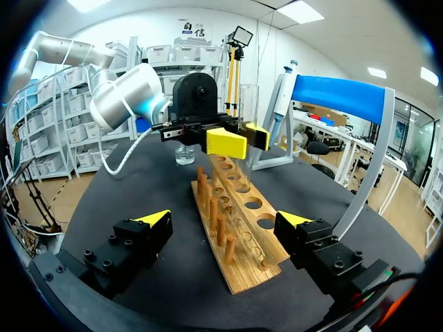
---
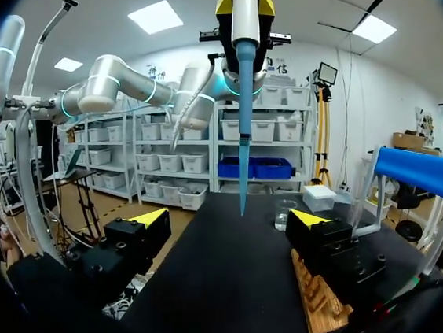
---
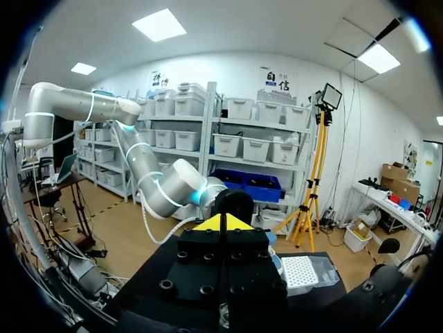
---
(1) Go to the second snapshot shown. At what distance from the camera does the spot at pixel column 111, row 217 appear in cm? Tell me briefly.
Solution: Looks like 178.5 centimetres.
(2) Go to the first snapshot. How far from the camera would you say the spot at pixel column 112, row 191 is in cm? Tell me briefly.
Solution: Depth: 27.2 centimetres.
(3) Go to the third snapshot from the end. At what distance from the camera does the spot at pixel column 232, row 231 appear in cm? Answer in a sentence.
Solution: The spot at pixel column 232, row 231 sits about 20.1 centimetres away.
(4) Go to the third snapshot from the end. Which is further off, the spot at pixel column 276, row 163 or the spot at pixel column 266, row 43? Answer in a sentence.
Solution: The spot at pixel column 266, row 43 is more distant.
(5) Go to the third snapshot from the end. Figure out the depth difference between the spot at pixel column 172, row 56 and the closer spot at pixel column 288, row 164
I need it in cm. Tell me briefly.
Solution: By about 98.9 centimetres.
